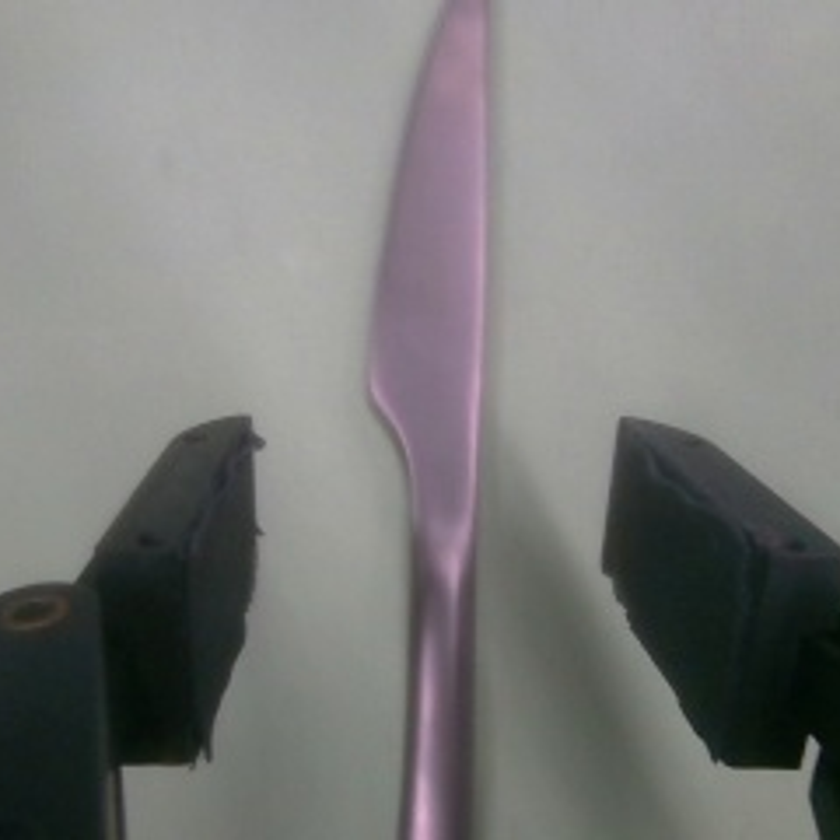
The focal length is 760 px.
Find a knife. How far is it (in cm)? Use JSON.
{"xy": [432, 271], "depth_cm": 15.0}
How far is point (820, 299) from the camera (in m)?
0.137
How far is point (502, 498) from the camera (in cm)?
13.9
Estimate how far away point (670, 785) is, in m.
0.125
